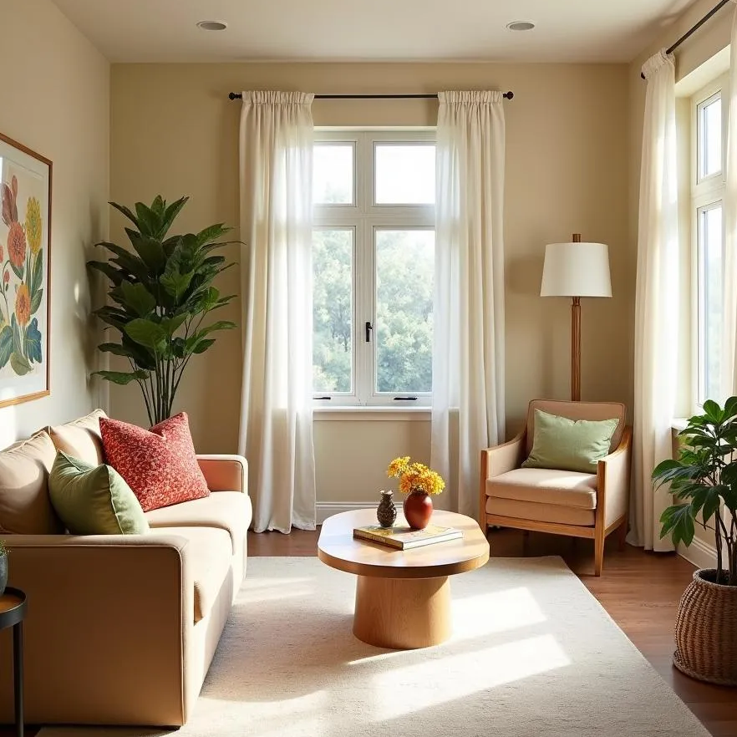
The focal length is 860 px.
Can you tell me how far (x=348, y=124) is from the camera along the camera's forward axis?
5.49 meters

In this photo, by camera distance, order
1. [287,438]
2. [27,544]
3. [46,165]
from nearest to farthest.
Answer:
[27,544] → [46,165] → [287,438]

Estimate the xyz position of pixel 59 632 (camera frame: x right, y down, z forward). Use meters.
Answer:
(-0.95, 0.82, 2.65)

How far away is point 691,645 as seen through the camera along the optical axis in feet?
10.4

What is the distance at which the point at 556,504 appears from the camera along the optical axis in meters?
4.51

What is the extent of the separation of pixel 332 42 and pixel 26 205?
2.11 m

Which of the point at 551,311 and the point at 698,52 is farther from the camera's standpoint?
the point at 551,311

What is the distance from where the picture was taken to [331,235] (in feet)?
18.6

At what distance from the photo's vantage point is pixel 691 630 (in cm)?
319

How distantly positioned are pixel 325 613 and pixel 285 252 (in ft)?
7.91

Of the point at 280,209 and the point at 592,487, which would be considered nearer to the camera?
the point at 592,487

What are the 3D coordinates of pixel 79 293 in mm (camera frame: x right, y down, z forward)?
(-1639, -424, 4886)

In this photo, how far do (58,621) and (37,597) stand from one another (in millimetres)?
100

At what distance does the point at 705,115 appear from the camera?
4.81m

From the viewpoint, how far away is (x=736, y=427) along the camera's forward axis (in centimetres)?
317

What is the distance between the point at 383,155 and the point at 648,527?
9.36 feet

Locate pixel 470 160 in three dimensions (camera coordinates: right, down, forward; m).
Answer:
(0.64, -1.30, 5.43)

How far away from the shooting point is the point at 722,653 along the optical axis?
3104 mm

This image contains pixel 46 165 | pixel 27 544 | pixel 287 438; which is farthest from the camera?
pixel 287 438

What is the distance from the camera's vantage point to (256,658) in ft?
10.8

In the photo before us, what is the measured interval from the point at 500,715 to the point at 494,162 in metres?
3.60

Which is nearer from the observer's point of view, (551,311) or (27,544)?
(27,544)

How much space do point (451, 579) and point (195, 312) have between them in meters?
2.07
